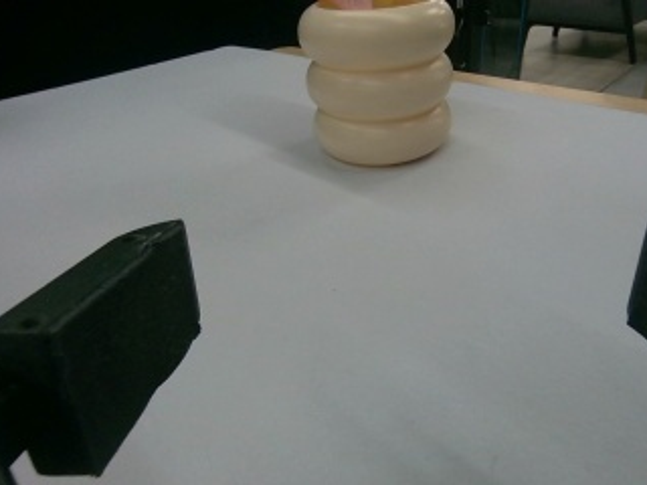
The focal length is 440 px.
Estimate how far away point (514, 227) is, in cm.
24.1
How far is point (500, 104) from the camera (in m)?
0.40
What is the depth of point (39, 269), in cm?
23.4
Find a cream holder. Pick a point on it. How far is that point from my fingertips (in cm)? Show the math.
Where the fingertips would meet: at (415, 268), depth ~ 11.2 cm
Cream holder: at (381, 71), depth ~ 27.2 cm
Forward = object depth - fingertip depth = 27.2 - 11.2 = 16.0 cm
Right of the fingertips ~ -0.9 cm
Down from the fingertips ~ -11.2 cm
Distance = sqrt(forward**2 + right**2 + down**2) = sqrt(16.0**2 + (-0.9)**2 + (-11.2)**2) = 19.6 cm
